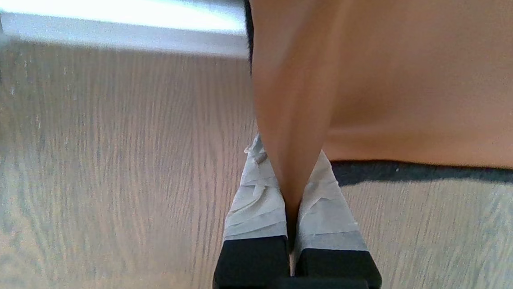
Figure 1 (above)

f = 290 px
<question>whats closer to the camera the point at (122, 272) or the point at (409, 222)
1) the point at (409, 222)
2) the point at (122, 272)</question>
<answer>2)</answer>
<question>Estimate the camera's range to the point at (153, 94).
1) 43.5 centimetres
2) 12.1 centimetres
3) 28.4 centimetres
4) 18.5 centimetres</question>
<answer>3)</answer>
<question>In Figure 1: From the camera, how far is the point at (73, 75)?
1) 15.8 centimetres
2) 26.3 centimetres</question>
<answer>2)</answer>
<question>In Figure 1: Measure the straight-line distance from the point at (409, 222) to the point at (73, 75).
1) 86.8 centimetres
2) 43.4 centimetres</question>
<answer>2)</answer>
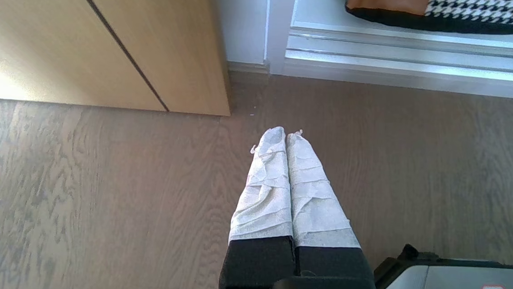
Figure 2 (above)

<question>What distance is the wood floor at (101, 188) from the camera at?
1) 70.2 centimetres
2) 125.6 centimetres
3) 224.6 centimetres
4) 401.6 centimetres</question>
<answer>1)</answer>
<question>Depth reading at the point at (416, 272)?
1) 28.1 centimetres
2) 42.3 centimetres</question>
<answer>2)</answer>
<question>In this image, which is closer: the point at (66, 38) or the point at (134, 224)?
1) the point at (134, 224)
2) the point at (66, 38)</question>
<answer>2)</answer>
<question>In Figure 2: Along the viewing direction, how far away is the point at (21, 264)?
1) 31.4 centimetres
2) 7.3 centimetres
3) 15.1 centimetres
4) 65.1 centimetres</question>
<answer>4)</answer>
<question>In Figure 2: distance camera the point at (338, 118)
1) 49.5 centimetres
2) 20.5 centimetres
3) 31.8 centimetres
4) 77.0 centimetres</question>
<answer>4)</answer>
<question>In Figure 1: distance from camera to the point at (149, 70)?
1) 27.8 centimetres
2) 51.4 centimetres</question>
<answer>1)</answer>
